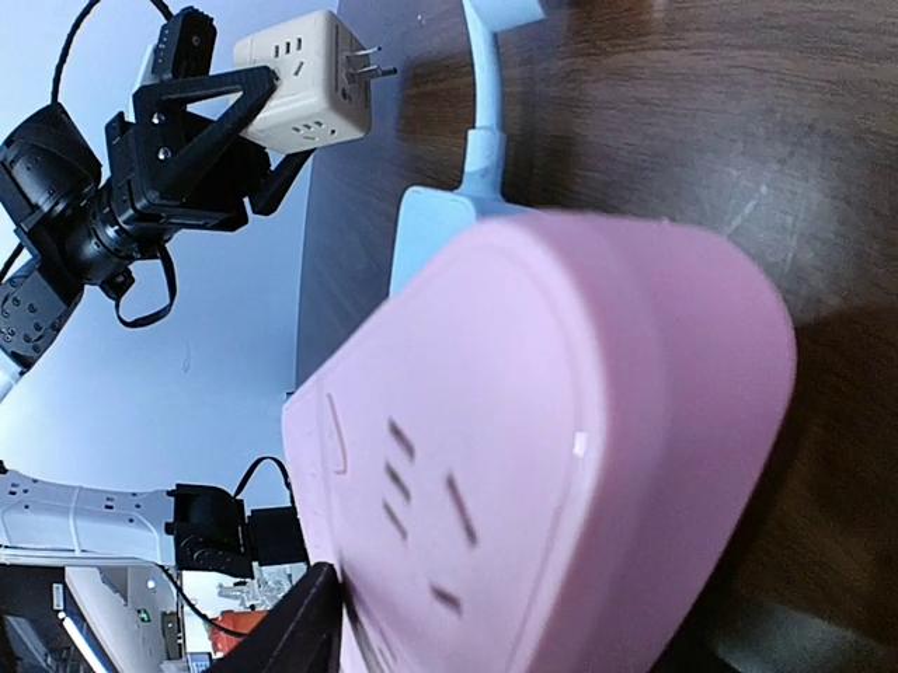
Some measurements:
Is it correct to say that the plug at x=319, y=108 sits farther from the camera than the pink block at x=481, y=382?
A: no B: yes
B

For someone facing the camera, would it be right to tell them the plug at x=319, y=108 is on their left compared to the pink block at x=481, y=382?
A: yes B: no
B

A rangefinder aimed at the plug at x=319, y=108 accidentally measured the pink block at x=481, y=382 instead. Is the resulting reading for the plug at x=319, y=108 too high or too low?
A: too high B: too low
B

